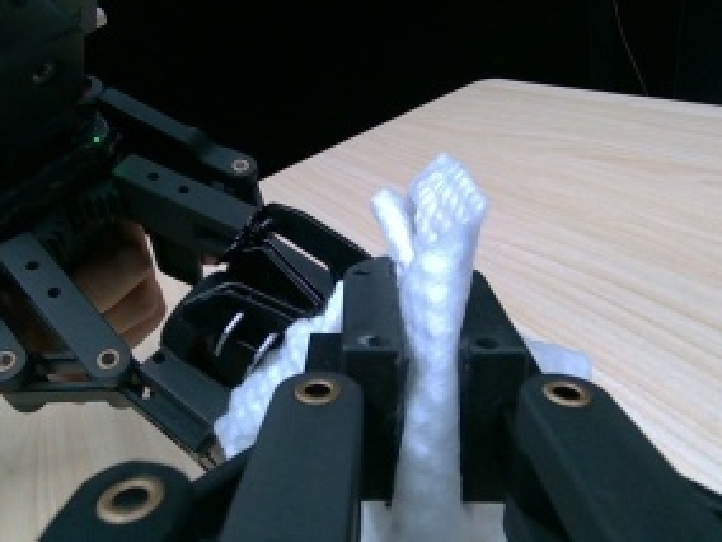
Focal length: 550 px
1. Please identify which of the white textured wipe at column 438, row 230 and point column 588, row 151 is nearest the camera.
the white textured wipe at column 438, row 230
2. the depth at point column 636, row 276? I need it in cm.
approx. 28.8 centimeters
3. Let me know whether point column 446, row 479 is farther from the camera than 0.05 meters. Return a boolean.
true
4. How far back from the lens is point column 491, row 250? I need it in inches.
approx. 13.3 inches
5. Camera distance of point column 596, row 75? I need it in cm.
approx. 139.0 centimeters
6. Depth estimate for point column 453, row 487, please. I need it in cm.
approx. 8.0 centimeters
